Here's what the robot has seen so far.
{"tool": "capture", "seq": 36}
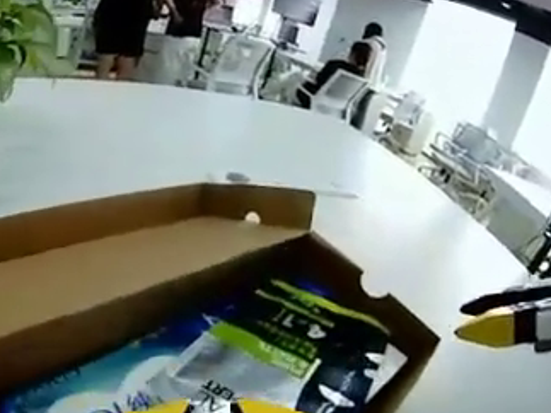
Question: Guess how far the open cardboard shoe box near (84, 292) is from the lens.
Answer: About 19.2 cm

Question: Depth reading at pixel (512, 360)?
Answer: About 41.0 cm

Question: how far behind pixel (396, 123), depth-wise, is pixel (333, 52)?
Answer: About 173.3 cm

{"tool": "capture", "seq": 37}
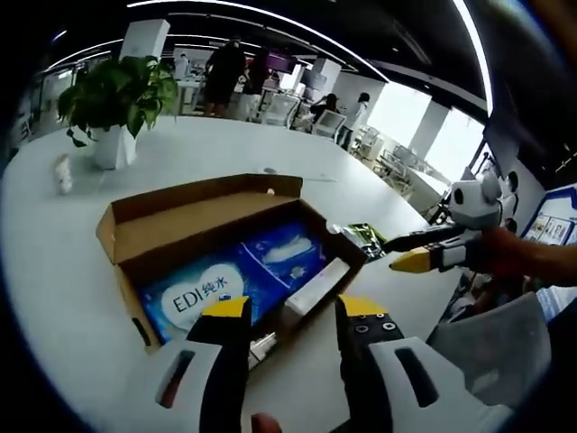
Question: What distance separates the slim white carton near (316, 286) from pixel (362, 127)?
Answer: About 536.0 cm

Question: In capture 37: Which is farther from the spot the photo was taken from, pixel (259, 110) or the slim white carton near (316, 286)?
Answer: Pixel (259, 110)

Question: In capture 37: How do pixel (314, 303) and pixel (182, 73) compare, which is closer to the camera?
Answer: Pixel (314, 303)

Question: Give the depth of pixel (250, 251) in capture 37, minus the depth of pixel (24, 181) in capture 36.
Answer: -13.6 cm

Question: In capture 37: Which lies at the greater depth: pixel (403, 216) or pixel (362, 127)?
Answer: Pixel (362, 127)

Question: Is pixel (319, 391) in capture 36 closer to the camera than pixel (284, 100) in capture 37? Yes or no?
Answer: Yes

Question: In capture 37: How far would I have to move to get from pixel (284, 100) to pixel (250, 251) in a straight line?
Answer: About 276.4 cm

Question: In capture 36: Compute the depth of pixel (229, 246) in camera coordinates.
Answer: About 28.4 cm

